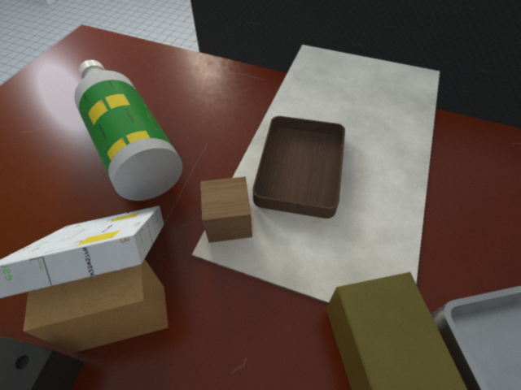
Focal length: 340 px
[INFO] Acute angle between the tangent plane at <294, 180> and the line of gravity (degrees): 90
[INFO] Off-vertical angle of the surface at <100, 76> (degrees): 85
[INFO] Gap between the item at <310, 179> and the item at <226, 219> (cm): 0.6
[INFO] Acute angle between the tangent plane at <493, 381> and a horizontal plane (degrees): 0
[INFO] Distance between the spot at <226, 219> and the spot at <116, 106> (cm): 16.6
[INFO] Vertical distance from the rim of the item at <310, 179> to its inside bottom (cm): 1.7
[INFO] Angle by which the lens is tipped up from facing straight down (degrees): 35
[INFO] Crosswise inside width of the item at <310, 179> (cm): 8.3
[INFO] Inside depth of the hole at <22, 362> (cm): 0.4
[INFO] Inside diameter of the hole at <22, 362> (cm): 0.9
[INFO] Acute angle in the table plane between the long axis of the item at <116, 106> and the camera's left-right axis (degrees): 58
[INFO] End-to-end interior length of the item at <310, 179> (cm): 11.7
